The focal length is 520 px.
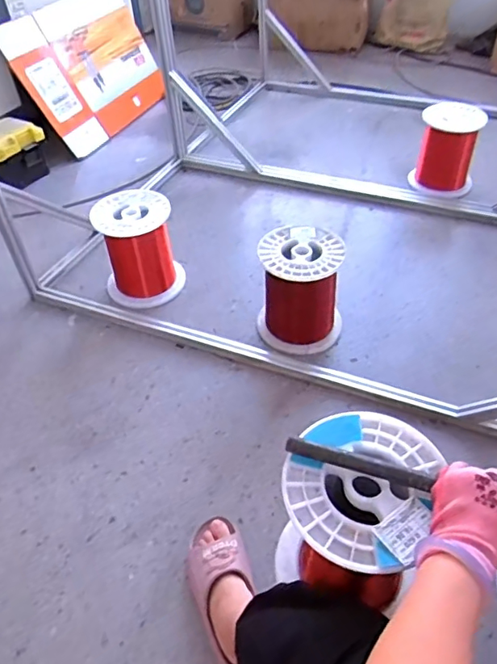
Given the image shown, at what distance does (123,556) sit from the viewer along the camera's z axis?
91.3 cm

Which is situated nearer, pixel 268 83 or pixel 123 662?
pixel 123 662

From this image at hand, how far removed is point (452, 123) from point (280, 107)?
86.4cm

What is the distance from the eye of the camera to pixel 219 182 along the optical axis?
5.898 feet

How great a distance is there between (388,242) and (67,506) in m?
1.10

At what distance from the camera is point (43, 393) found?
1171 mm

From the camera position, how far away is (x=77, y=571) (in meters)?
0.90

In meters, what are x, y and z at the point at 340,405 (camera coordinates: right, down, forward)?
(0.197, 0.157, 1.109)

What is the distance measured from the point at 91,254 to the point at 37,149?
0.60 meters

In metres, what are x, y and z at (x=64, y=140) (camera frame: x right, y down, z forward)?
(-0.671, -0.696, 1.889)

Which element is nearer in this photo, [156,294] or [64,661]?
[64,661]

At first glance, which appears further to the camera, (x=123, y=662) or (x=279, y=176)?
(x=279, y=176)

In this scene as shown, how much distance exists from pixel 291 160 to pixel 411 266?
0.75 meters

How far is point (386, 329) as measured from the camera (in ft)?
4.14

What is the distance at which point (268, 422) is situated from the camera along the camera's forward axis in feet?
3.59

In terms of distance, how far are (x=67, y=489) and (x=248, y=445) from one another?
35.9 centimetres

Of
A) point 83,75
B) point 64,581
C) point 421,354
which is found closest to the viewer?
point 64,581

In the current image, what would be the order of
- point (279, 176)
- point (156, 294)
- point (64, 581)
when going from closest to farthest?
point (64, 581) → point (156, 294) → point (279, 176)

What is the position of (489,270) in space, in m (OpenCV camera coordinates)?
(0.625, -0.160, 1.323)

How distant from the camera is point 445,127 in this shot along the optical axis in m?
1.57

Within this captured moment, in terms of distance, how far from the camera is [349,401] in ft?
3.65

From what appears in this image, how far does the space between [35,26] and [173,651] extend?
2.01 meters

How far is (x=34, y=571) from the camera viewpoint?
90.5cm
